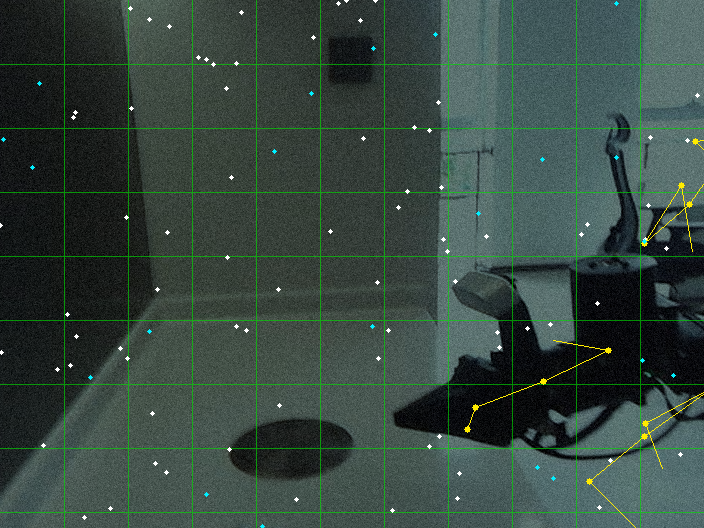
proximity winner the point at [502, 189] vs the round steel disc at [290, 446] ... round steel disc at [290, 446]
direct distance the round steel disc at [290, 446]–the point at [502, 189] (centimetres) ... 310
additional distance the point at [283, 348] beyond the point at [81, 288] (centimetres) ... 26
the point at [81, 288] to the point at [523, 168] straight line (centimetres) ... 313
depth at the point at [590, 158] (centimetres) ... 375
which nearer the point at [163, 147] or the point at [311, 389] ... point at [311, 389]
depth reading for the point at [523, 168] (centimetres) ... 375
